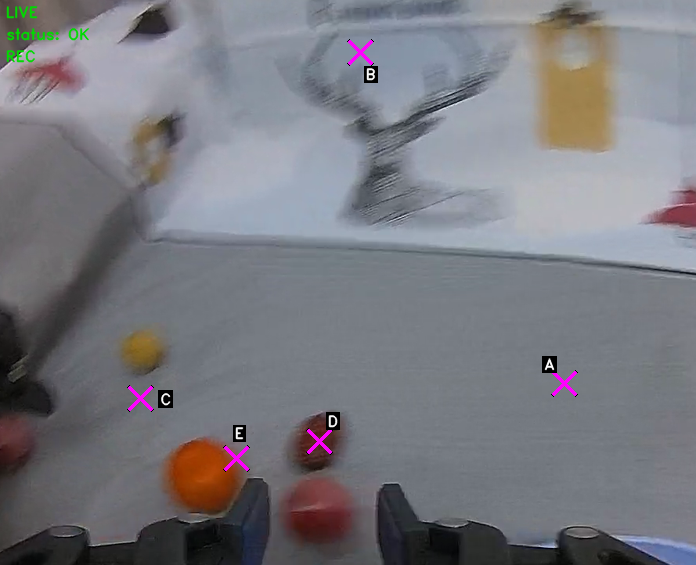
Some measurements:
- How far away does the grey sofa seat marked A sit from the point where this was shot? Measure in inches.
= 11.6
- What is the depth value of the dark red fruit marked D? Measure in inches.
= 10.8
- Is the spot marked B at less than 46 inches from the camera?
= yep
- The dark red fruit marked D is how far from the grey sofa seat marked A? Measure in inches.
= 5.2
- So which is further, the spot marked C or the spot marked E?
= spot marked C
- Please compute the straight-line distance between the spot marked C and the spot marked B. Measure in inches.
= 13.6
